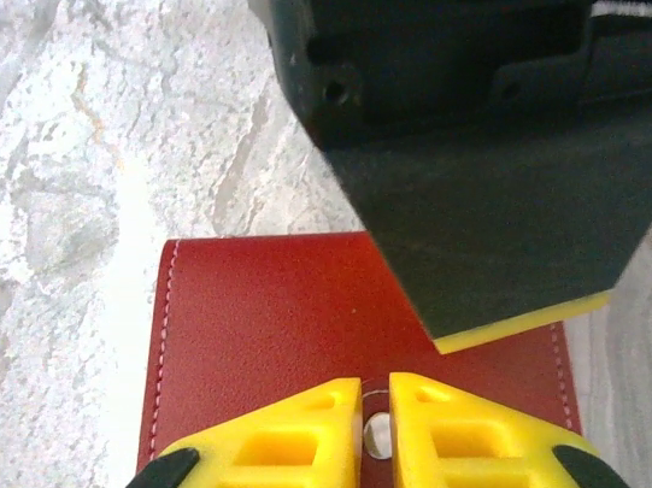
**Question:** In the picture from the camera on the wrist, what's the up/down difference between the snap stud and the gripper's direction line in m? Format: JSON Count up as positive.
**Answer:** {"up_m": -0.022}

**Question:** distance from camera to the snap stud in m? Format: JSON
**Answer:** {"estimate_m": 0.111}

